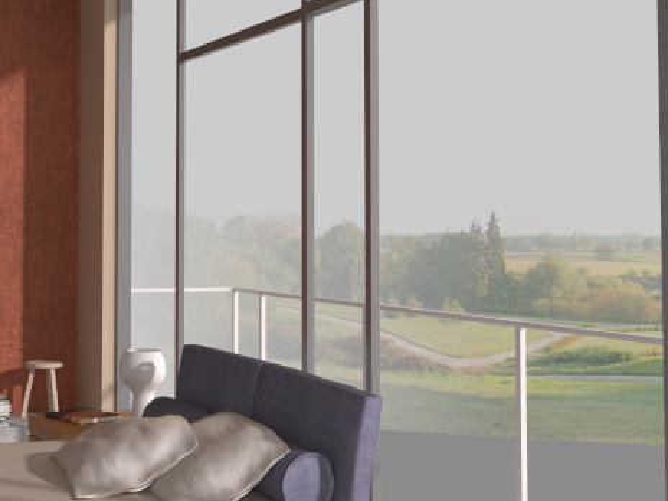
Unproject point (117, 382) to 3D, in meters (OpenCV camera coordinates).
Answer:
(-1.33, 0.81, 7.82)

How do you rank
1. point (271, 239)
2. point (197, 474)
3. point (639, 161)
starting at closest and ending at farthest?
point (197, 474) < point (639, 161) < point (271, 239)

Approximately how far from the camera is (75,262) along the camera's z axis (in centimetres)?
830

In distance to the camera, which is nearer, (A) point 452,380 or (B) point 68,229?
(B) point 68,229

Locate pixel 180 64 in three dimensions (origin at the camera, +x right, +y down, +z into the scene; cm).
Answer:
(-84, -102, 694)

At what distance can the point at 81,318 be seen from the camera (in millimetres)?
8232

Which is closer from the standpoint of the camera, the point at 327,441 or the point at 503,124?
the point at 327,441

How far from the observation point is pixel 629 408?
2369 centimetres

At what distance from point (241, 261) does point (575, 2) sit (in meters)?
7.98

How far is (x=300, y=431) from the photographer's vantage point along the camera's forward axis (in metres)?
4.42

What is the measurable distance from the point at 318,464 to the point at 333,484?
0.08m

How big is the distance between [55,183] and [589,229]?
16.8 meters

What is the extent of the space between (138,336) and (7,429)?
1836 cm

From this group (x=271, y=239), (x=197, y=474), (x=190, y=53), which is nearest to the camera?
(x=197, y=474)

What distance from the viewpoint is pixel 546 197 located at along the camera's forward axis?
942 inches

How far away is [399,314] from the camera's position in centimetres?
2458

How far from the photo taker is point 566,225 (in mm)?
23865

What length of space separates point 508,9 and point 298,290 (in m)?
6.64

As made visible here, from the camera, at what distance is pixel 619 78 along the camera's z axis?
23610mm

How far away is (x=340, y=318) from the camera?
24841mm

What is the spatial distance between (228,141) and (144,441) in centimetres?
2112

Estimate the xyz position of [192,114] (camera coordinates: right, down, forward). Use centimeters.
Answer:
(-284, -273, 2545)

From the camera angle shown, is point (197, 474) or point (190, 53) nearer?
point (197, 474)
